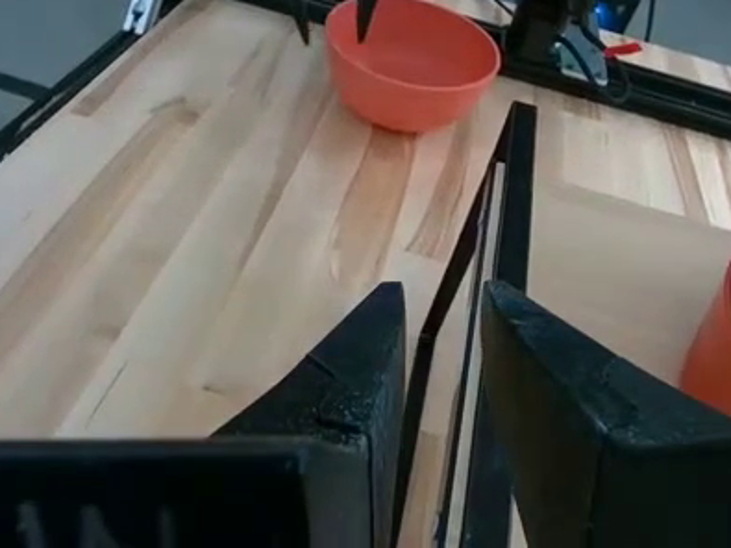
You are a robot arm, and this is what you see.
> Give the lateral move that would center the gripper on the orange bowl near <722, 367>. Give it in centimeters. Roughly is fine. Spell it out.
Right nine centimetres.
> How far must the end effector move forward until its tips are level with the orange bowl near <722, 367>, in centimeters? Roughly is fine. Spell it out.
Six centimetres.
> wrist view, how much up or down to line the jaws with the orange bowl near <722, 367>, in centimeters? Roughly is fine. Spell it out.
Down five centimetres.
